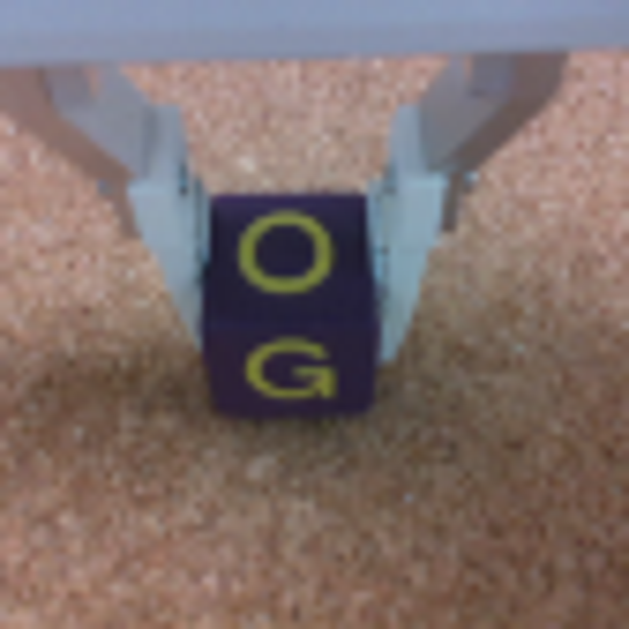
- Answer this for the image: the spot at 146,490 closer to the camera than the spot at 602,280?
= yes
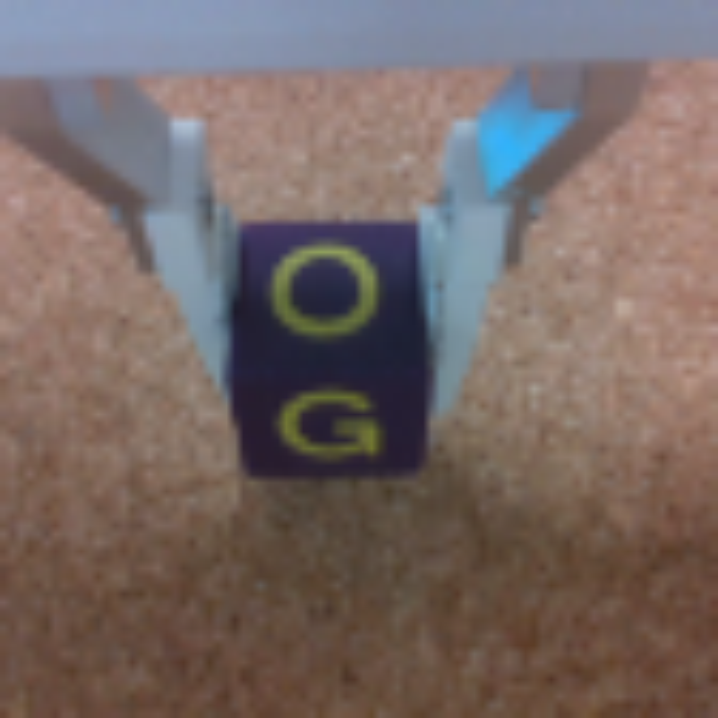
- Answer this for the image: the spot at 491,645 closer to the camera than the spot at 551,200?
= yes
